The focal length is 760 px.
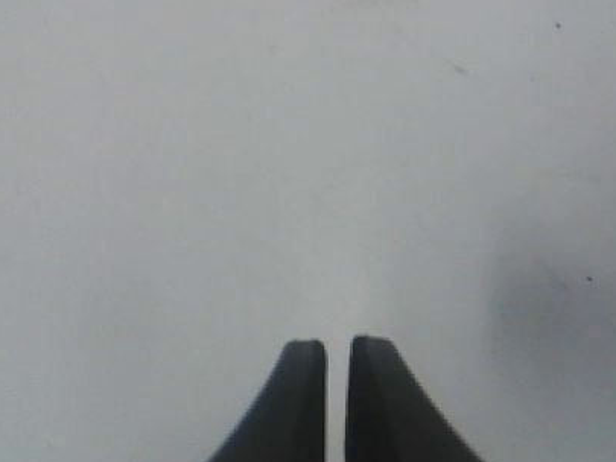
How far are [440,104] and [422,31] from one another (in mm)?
22

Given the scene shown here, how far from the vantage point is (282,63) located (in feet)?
0.743

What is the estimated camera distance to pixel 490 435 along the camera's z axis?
20.3 cm

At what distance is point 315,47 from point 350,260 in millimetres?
64

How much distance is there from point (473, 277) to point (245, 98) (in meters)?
0.087

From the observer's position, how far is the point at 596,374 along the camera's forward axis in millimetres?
195

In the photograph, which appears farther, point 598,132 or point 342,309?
point 342,309

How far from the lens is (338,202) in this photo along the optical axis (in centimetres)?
21.9

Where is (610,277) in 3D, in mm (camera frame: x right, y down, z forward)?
(78, 12, 194)

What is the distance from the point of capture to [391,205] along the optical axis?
0.214m

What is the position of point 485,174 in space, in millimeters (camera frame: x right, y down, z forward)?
(49, -16, 205)

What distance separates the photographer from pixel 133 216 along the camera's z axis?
0.241m

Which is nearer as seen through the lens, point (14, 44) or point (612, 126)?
point (612, 126)

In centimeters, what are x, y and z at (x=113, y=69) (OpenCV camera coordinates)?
(-6.3, -5.2, 24.6)

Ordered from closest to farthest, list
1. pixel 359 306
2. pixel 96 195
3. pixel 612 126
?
pixel 612 126, pixel 359 306, pixel 96 195

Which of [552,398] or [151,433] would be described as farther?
[151,433]

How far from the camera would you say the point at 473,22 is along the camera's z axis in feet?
0.681

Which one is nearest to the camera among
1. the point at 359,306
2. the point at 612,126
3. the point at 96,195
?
the point at 612,126

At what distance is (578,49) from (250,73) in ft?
0.311

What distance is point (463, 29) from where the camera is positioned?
0.684 feet

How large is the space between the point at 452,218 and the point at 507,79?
0.041 metres

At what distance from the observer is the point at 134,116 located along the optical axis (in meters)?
0.242

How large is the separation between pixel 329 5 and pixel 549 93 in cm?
6.9
